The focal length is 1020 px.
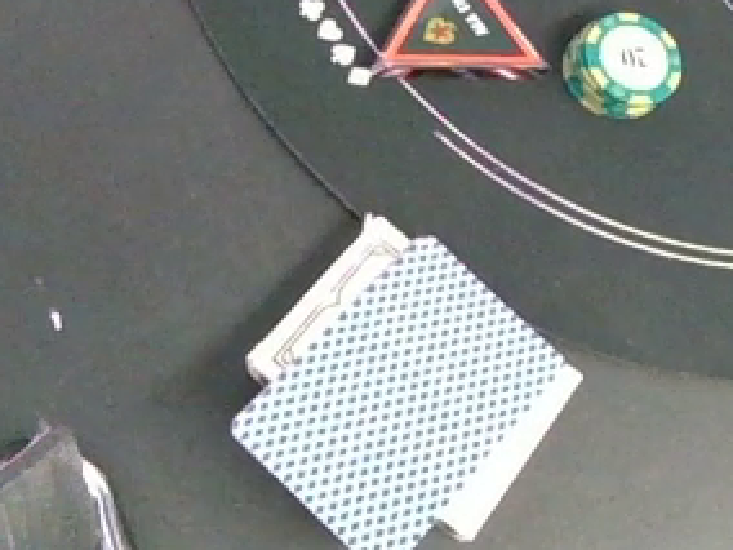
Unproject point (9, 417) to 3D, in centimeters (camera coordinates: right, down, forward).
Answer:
(-10.7, 4.2, 33.8)

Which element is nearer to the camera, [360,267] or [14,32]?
[360,267]

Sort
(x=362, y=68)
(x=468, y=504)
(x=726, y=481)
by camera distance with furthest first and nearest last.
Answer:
(x=362, y=68) > (x=726, y=481) > (x=468, y=504)

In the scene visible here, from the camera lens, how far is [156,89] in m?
0.373

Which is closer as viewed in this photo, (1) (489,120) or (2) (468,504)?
(2) (468,504)

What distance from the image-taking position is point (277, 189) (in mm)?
368

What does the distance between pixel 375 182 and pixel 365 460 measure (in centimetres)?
10.7

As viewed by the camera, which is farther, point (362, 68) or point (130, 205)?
point (362, 68)

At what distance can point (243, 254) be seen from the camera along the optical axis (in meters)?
0.361

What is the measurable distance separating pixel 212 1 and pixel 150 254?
0.326ft

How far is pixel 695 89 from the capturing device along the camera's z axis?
0.400 m

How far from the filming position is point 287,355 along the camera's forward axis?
13.16 inches

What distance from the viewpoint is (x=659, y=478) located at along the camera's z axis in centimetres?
35.5

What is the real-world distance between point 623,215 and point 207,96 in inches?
6.31

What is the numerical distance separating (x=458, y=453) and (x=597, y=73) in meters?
0.154

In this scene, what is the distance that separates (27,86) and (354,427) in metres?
0.167

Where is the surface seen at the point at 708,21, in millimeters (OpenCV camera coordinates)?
(145, -108, 410)

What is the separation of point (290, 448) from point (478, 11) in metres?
0.181

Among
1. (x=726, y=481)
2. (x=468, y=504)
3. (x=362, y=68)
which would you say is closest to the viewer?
(x=468, y=504)

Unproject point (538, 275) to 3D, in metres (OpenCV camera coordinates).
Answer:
(0.063, 0.000, 0.370)

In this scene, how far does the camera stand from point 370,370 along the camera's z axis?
31.8 cm

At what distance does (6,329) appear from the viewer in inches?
13.58

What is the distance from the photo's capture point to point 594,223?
0.378 m
